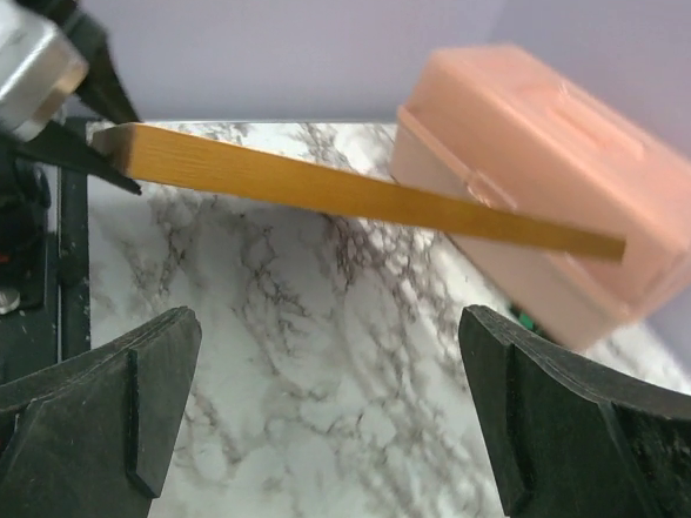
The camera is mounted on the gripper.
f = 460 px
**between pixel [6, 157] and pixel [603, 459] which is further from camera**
pixel [6, 157]

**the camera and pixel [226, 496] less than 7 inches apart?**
no

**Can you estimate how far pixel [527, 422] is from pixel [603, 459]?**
1 inch

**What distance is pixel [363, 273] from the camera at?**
24 inches

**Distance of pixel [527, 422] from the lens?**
4 inches

